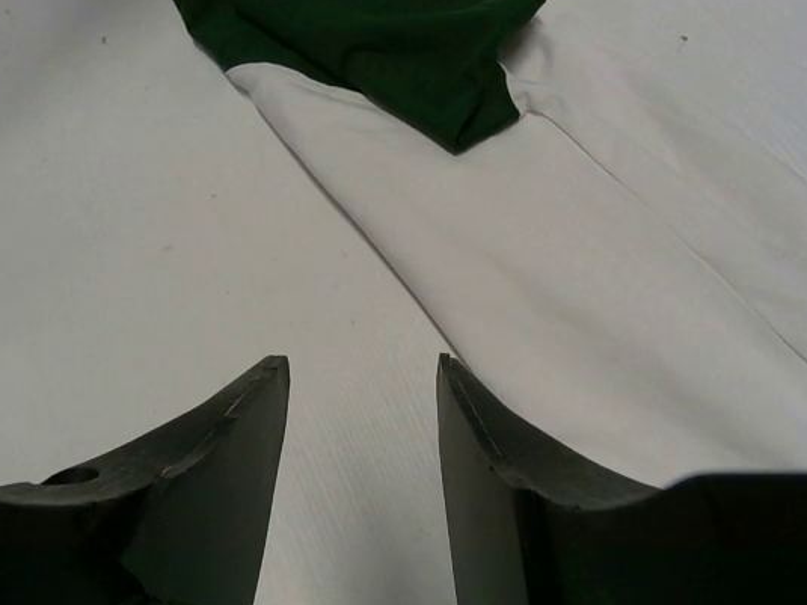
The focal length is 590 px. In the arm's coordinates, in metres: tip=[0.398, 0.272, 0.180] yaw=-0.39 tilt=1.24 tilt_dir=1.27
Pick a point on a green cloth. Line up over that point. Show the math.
Green cloth: pixel (383, 17)
Spot straight below the gripper: (453, 442)
Error right in the picture ≈ -0.026 m
Error up in the picture ≈ 0.238 m
Picture right, in the arm's axes = (cos(yaw), sin(yaw)) = (cos(-0.39), sin(-0.39)) = (0.925, -0.380)
Picture up, in the arm's axes = (-sin(yaw), cos(yaw)) = (0.380, 0.925)
Move = error right × picture right + error up × picture up = -0.026 × (0.925, -0.380) + 0.238 × (0.380, 0.925) = (0.066, 0.230) m
New position = tip + move = (0.398, 0.272) + (0.066, 0.230) = (0.464, 0.502) m
Distance to move = √(0.066² + 0.230²) = 0.239 m
Already lined up (within 0.02 m)? 0.239 ≥ 0.02, so no
